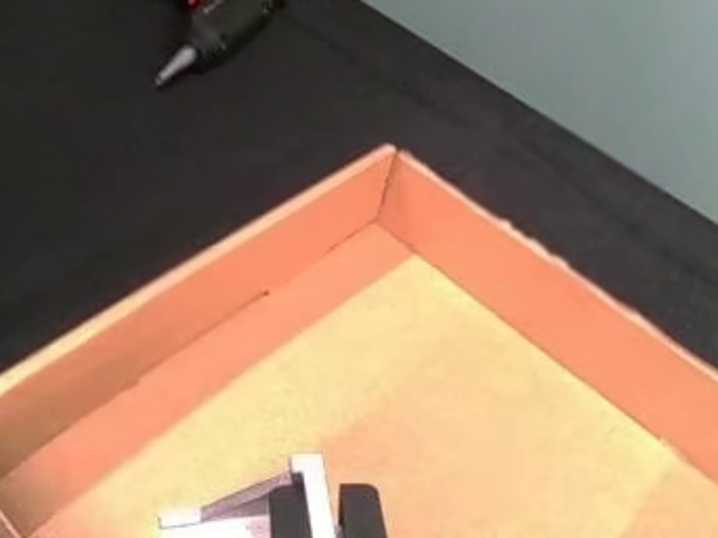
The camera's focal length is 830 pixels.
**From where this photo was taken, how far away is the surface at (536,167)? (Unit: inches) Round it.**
~16 in

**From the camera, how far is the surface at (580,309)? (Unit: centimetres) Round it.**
~31 cm

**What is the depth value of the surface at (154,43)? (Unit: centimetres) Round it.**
~42 cm

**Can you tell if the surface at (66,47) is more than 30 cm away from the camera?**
yes

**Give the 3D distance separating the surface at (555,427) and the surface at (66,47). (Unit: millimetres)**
~291 mm

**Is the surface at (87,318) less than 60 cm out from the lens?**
yes

